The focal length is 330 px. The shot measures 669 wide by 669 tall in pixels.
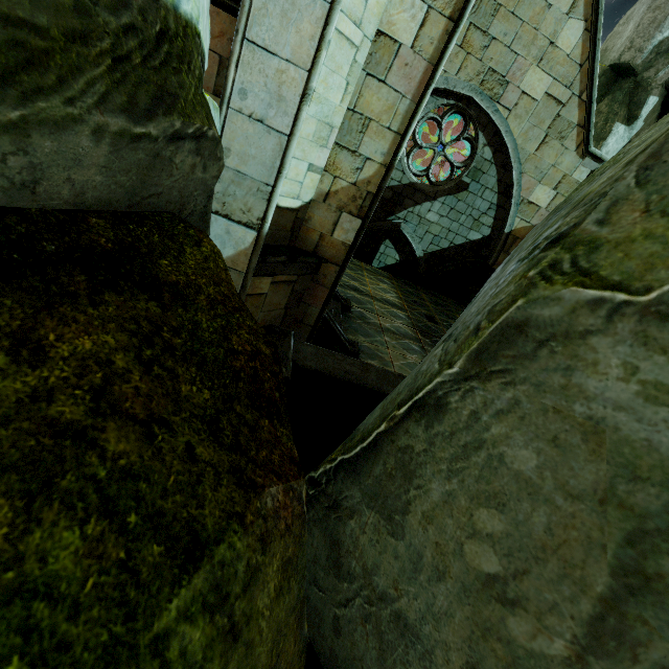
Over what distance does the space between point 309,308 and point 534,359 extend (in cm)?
536

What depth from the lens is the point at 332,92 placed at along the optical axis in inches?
163

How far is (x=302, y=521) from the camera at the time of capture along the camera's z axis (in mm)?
1037

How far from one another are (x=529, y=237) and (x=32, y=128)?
1.71 meters

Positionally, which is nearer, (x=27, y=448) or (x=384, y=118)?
(x=27, y=448)

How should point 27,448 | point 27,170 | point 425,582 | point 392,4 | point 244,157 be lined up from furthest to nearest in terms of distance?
point 392,4, point 244,157, point 425,582, point 27,170, point 27,448

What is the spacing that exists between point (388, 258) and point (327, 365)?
998 centimetres

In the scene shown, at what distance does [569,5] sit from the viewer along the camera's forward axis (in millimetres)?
10336

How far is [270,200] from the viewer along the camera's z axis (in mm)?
3816

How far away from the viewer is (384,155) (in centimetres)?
475

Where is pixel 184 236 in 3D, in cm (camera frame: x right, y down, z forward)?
(-58, -38, 129)

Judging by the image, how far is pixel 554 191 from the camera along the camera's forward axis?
43.7 feet

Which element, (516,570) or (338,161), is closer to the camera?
(516,570)

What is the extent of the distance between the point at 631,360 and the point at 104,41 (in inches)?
58.6

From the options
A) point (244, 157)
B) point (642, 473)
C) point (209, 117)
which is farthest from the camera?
point (244, 157)

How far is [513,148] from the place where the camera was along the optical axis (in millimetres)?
12398

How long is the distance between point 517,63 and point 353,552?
49.5 ft

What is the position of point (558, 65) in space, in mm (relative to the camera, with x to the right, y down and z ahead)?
(7457, -8952, 11125)

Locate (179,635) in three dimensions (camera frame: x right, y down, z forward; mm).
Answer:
(-276, 534, 595)

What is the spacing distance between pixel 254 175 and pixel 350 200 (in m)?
1.79

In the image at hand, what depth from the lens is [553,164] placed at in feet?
41.9

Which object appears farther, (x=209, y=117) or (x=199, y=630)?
(x=209, y=117)

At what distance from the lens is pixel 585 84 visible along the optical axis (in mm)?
11438
